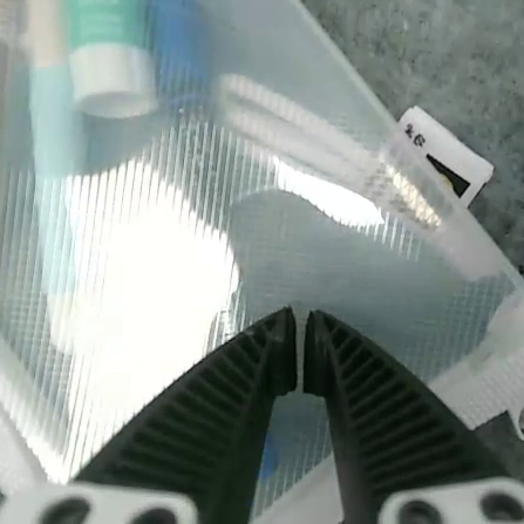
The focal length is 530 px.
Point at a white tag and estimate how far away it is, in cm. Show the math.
Position in the image: (447, 162)
Edge pixels: (404, 112), (480, 188)
Apparent size = sqrt((480 - 404)^2 + (188 - 112)^2) = 107 px
Actual size: about 3.3 cm
Distance from the camera = focal length * actual size / apparent size = 530 * 3.3 / 107 = 16.3 cm
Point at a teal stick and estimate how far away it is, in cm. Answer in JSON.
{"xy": [101, 20], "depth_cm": 13.6}
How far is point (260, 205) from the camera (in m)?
0.15
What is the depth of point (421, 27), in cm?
16.6
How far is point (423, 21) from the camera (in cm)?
16.6
